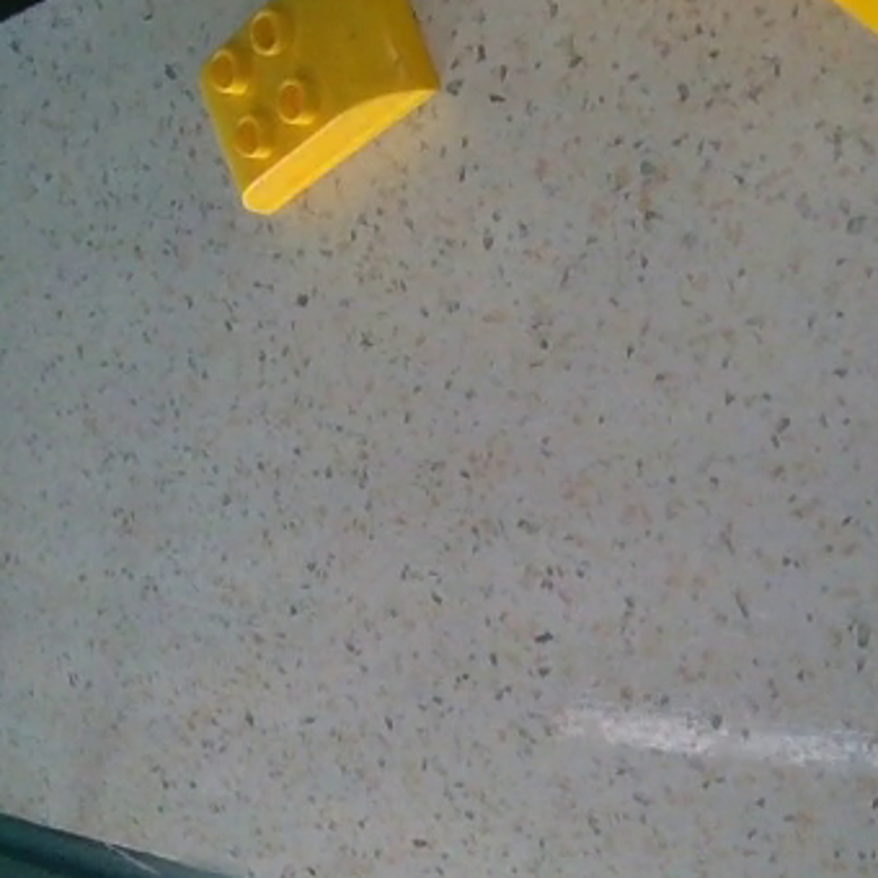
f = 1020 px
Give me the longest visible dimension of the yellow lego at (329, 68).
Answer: 2.2 inches.
